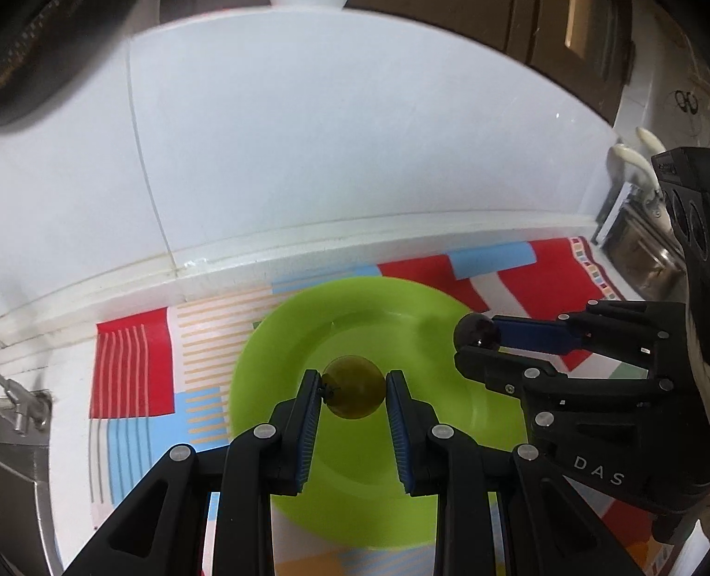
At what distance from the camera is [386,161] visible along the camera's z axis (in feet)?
0.742

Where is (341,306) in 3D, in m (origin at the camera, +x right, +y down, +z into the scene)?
(-0.012, 0.015, 0.240)

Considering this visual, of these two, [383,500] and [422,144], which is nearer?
[383,500]

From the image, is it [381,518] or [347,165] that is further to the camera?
[347,165]

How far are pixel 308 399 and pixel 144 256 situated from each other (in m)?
0.208

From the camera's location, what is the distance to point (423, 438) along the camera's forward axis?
0.239ft

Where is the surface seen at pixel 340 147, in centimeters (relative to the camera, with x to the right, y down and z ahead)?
(-1.1, -11.0, 20.4)

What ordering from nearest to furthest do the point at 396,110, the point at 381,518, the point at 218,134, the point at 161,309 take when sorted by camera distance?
the point at 381,518
the point at 218,134
the point at 396,110
the point at 161,309

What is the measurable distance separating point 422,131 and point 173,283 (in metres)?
0.251

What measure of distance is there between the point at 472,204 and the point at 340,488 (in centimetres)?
30.3

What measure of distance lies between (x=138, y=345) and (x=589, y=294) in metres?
0.556

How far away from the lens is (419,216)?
0.927 feet

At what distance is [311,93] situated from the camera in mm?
165

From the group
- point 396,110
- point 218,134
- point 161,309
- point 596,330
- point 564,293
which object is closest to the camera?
point 596,330

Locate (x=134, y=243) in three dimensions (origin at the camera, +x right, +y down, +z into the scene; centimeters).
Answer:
(-18.4, -4.0, 18.5)

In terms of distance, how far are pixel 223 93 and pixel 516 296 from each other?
1.124 ft

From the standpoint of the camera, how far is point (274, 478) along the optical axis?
6.0cm

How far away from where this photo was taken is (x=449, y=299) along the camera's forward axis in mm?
250

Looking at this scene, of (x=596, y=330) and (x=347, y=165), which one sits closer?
(x=596, y=330)

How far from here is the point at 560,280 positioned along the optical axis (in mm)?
325

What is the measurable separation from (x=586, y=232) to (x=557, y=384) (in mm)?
528

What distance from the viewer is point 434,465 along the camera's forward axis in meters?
0.064

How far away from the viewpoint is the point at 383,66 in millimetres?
163
